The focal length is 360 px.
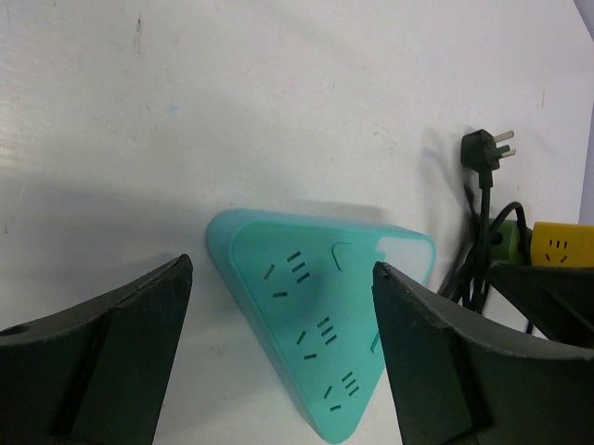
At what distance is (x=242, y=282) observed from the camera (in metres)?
0.161

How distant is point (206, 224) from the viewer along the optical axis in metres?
0.181

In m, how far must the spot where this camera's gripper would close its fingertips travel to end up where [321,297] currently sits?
0.043

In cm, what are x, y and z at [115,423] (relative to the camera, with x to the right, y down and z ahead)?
(-4.4, 4.9, 8.8)

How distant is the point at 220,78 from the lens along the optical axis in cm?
18.0

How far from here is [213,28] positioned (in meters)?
0.175

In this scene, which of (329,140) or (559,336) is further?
(559,336)

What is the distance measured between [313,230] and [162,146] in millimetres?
80

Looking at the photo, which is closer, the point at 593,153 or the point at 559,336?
the point at 559,336

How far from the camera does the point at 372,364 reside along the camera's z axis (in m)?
0.209

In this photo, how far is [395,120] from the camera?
27.2 centimetres

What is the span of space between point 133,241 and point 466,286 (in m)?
0.288

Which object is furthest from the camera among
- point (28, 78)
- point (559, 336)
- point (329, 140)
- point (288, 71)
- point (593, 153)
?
point (593, 153)

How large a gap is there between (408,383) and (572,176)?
2.086 ft

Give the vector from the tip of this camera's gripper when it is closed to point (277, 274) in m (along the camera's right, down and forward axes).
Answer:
(-0.002, 0.006, 0.020)

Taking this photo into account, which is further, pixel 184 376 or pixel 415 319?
pixel 184 376

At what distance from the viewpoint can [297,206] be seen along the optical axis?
217 mm

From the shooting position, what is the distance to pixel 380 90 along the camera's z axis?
258 mm

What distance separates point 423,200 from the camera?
30.4cm

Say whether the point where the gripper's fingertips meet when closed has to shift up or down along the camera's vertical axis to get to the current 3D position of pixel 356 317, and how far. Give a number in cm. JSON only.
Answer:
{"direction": "down", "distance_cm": 3.2}

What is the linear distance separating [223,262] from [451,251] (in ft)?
0.818

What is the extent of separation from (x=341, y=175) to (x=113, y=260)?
0.145 metres

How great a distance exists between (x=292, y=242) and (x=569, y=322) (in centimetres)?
21.5

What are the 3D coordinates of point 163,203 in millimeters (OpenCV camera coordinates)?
(-61, -10, 167)

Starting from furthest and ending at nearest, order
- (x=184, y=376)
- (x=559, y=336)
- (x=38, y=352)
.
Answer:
(x=559, y=336) → (x=184, y=376) → (x=38, y=352)

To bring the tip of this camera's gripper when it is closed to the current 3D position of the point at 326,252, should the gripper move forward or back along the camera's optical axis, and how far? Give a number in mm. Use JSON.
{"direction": "forward", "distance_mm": 33}

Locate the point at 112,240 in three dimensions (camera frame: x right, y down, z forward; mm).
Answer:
(-78, 7, 154)
